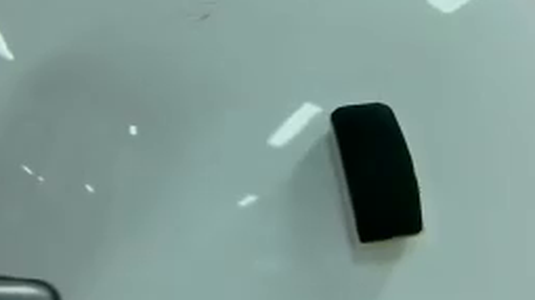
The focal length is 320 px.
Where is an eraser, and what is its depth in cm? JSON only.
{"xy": [378, 175], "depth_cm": 24.4}
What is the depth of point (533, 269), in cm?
22.9
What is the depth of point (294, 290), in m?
0.228
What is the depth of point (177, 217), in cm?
24.3
